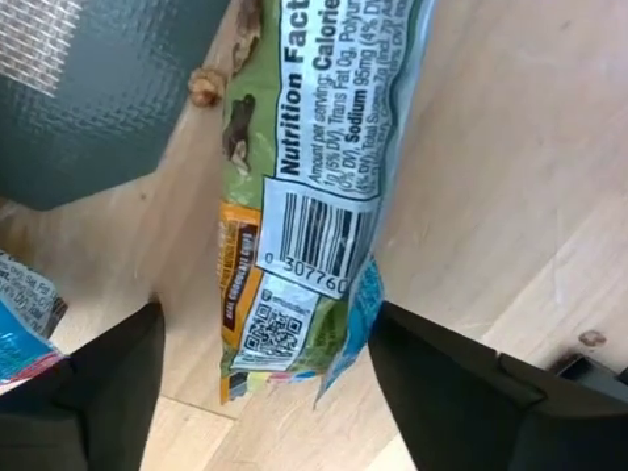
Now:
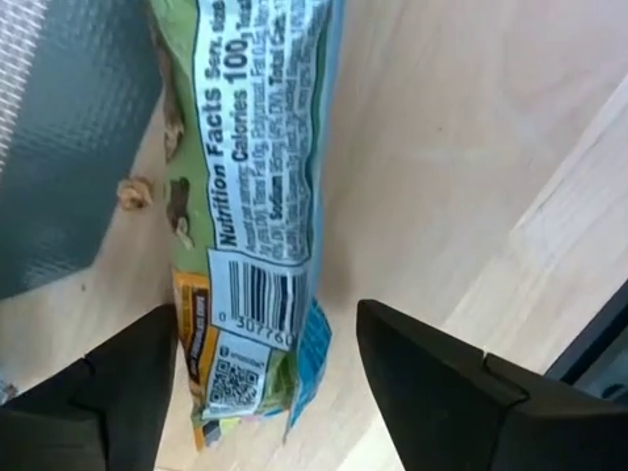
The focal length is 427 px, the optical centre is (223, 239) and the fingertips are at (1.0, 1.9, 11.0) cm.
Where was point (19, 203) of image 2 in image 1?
[82, 93]
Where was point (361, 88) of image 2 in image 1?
out of view
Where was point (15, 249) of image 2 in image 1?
[75, 149]
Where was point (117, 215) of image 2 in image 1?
[187, 110]
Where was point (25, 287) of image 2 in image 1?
[84, 192]
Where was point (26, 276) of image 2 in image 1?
[86, 181]
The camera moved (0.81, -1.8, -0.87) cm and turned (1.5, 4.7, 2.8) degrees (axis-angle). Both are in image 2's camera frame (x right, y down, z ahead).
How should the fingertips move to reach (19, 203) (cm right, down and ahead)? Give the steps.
Same point in image 1: (82, 93)
Lens distortion: small
With the camera's turn undone = (82, 93) rotated by (-1.5, -4.7, -2.8) degrees = (36, 109)
Parallax in y = 109 − 203 = -94 px
Pixels from centre = 109 − 239 = -130 px
Depth = (focal length × move down − pixels from centre × move ahead) / parallax = (427 × (-1.8) − (-130) × (-0.87)) / (-94) = (-768.6 − 113.1) / (-94) = -881.7 / (-94) = 9.4 cm
Right of the camera = (x − centre x) × depth / focal length = (19 − 223) × 9.4 / 427 = -4.5 cm
Down from the camera = (y − centre y) × depth / focal length = (203 − 239) × 9.4 / 427 = -0.8 cm
Offset = (right, down, depth) − fingertips = (-4.5, -0.8, 9.4) − (1.0, 1.9, 11.0) = (-5.5, -2.7, -1.6) cm
If I closed now, would that point be between the fingertips? no
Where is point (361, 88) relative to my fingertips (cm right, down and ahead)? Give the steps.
Same point in image 1: out of view, so can't triangulate
Depth by eye ≈ 9.2 cm
Right of the camera = (x − centre x) × depth / focal length = (361 − 223) × 9.2 / 427 = 3.0 cm
Down from the camera = (y − centre y) × depth / focal length = (88 − 239) × 9.2 / 427 = -3.3 cm
Offset = (right, down, depth) − fingertips = (3.0, -3.3, 9.2) − (1.0, 1.9, 11.0) = (2.0, -5.2, -1.8) cm
If I closed now, would that point be between the fingertips? no
